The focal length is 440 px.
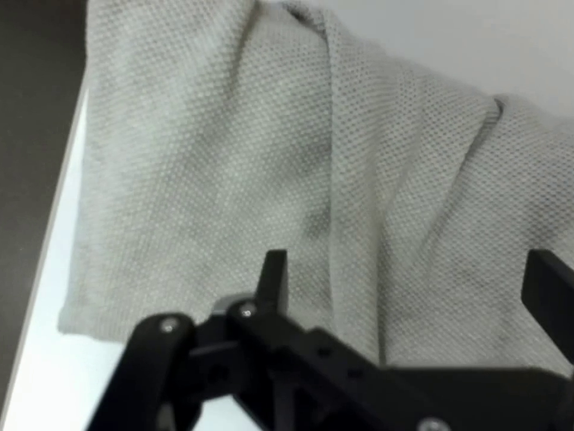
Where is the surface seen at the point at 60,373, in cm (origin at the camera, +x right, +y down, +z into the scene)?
(-12.0, 8.4, 24.4)

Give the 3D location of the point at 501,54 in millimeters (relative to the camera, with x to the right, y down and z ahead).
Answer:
(124, -93, 245)

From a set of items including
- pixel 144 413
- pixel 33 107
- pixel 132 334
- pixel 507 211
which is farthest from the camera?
pixel 33 107

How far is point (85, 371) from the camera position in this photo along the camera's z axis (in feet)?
0.805

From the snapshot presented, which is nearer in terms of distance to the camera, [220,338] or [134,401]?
[134,401]

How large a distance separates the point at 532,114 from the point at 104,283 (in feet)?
0.710

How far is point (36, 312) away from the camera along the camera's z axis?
23.7 centimetres

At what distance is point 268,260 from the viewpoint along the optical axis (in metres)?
0.146

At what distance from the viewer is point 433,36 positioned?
0.240 meters

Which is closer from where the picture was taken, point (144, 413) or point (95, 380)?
point (144, 413)

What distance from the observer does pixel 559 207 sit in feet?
0.605

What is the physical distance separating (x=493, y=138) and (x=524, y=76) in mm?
84

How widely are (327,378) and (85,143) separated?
17.4 cm

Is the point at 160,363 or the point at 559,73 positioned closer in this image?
the point at 160,363

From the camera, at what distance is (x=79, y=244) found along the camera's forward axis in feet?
0.721

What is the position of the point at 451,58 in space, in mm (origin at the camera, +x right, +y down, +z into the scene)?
(93, -89, 243)

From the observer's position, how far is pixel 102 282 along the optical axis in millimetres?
213

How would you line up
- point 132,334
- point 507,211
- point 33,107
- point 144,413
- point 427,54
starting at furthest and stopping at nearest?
1. point 33,107
2. point 427,54
3. point 507,211
4. point 132,334
5. point 144,413

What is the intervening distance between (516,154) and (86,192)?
0.653 feet

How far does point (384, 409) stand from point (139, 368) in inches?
2.06

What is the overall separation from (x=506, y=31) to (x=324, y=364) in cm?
23.8

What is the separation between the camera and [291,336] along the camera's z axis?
0.323 ft

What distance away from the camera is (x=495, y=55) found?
0.803 feet
